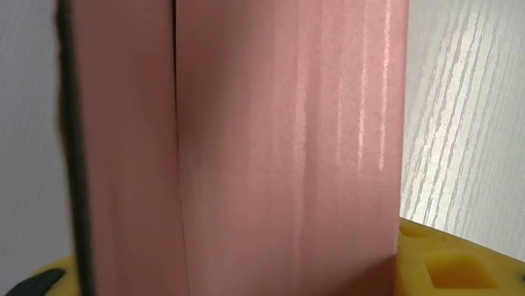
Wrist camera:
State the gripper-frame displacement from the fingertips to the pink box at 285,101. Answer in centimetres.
left 0.3 cm; up 4.2 cm; back 1.1 cm

